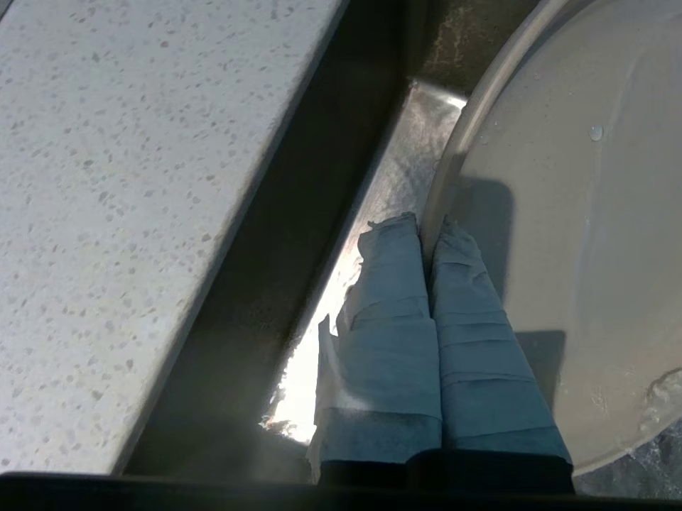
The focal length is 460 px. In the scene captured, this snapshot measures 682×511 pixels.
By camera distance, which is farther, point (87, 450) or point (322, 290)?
point (322, 290)

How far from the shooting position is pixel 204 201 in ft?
0.74

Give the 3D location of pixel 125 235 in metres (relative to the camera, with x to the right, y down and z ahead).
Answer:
(-0.101, -0.009, 0.223)

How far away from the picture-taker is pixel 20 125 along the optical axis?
8.95 inches

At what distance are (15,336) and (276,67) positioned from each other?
17.6 cm

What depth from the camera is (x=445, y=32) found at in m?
0.40

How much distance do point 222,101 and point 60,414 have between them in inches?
6.43

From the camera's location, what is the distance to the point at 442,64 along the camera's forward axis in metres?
0.44

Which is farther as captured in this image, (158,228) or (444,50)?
(444,50)

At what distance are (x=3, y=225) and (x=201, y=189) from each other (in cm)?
9.1

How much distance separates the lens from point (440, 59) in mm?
434

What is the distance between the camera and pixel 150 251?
221mm

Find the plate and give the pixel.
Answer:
[631,234]

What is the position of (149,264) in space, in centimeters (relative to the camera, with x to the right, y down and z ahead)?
(-8.9, 0.4, 22.0)

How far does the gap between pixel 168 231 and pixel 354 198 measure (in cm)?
24.6

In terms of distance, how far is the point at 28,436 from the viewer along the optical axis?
21.0cm

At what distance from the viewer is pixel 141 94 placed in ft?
0.76
